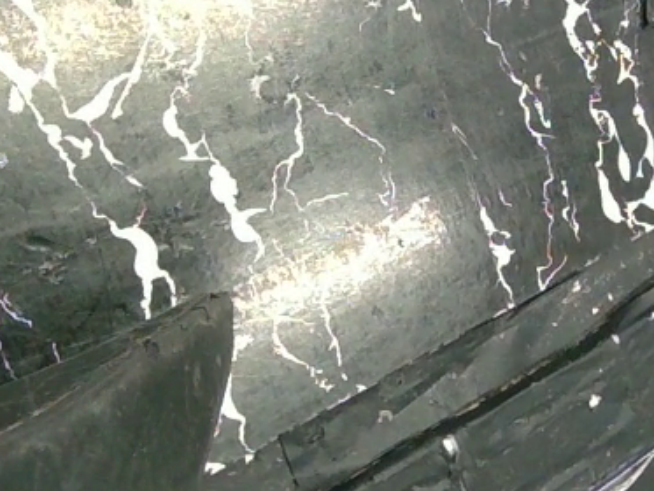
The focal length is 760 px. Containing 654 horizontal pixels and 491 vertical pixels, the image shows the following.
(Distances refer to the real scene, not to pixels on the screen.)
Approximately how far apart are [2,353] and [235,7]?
0.436 feet

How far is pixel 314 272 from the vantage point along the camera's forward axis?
0.930 feet

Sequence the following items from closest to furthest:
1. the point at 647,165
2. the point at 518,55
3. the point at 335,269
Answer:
the point at 335,269
the point at 518,55
the point at 647,165

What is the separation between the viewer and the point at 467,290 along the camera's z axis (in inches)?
12.12

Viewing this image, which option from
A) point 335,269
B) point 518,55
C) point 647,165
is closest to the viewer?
point 335,269

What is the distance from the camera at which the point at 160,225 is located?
0.26 metres

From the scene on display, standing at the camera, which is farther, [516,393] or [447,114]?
[516,393]

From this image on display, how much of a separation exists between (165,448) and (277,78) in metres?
0.17

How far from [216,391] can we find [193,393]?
0.044 feet

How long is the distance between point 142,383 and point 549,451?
0.26m

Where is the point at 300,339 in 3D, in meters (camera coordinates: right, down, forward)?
(-0.008, 0.034, 0.283)

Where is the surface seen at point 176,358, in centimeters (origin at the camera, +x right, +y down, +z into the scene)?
(-2.3, 1.8, 12.9)

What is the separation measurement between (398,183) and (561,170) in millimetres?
80

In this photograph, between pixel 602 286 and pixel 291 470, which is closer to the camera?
pixel 291 470

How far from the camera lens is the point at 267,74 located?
27.3 centimetres

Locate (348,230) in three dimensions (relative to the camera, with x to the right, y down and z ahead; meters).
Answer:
(0.009, -0.006, 0.287)

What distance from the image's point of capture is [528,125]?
31.4cm

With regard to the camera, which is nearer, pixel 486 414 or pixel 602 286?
pixel 486 414

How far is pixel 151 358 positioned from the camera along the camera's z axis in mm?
119

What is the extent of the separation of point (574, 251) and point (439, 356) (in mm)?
78

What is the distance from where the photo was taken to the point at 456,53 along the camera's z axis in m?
0.30

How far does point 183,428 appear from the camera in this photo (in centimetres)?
13.2

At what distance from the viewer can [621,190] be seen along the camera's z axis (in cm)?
33.5
